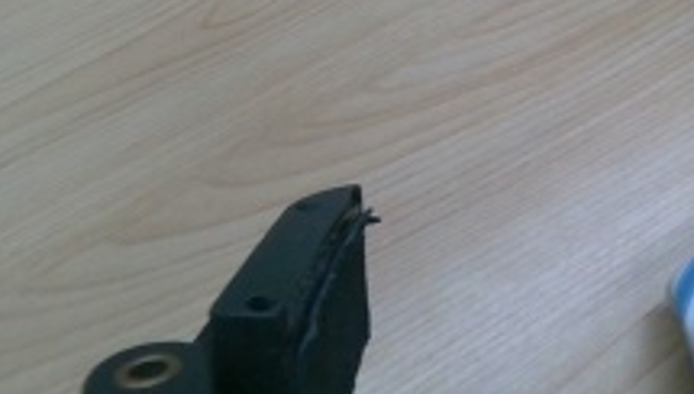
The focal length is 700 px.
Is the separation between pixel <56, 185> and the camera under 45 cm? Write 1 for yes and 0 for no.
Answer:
1
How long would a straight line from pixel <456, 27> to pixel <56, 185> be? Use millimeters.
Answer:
125 mm
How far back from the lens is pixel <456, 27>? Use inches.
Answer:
9 in
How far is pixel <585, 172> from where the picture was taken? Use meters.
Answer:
0.19 m
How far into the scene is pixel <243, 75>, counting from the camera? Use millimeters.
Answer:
221 mm
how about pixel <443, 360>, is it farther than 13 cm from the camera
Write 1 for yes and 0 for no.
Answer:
1
